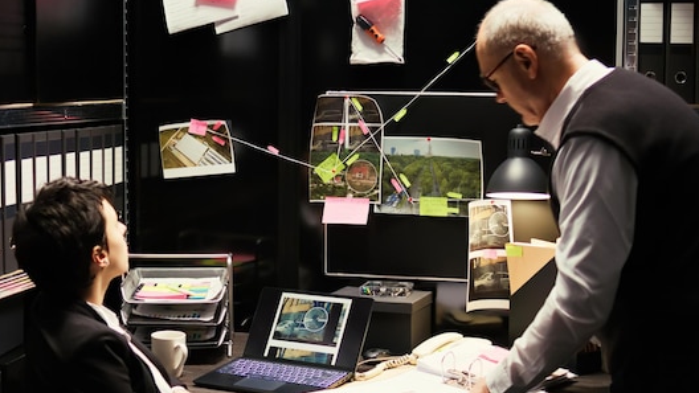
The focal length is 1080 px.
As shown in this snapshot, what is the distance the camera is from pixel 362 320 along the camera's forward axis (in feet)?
8.64

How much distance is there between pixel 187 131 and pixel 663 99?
1.55 metres

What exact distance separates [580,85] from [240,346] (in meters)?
1.30

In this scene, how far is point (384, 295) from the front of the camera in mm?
2888

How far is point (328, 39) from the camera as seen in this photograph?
307 cm

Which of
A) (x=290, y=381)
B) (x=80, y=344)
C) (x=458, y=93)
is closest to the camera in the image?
(x=80, y=344)

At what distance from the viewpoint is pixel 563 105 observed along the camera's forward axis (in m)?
2.07

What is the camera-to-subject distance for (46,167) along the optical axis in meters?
2.60

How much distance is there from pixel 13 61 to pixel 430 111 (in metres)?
1.13

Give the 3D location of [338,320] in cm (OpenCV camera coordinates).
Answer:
(-3, 31, 266)

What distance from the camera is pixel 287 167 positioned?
3.09m

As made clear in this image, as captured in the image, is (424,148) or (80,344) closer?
(80,344)

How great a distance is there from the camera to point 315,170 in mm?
3078

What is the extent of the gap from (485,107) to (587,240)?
1121 mm

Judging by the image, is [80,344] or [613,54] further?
[613,54]

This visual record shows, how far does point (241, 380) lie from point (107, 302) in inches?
28.5

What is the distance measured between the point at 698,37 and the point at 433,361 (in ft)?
3.32

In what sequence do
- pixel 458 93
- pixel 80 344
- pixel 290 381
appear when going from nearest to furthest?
1. pixel 80 344
2. pixel 290 381
3. pixel 458 93

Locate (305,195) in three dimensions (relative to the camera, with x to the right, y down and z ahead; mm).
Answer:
(-127, -4, 3099)

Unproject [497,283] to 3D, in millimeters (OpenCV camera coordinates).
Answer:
(391, 231, 2850)

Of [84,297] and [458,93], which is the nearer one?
[84,297]

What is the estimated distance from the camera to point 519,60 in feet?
6.82

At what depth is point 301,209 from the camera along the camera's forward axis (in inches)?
122
